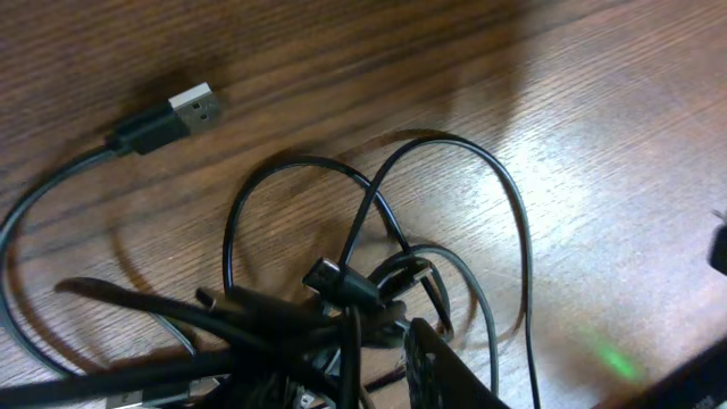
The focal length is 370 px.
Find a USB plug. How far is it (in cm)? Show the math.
Location: (187, 114)
Opposite edges: (112, 149), (217, 100)
Apparent span = sqrt((217 - 112)**2 + (149 - 100)**2) = 116 px
Actual span ~ 3.4 cm
Distance = focal length * actual span / apparent span = 370 * 3.4 / 116 = 10.8 cm
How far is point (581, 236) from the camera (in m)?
0.207
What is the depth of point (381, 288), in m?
0.166
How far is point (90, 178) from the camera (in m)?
0.118
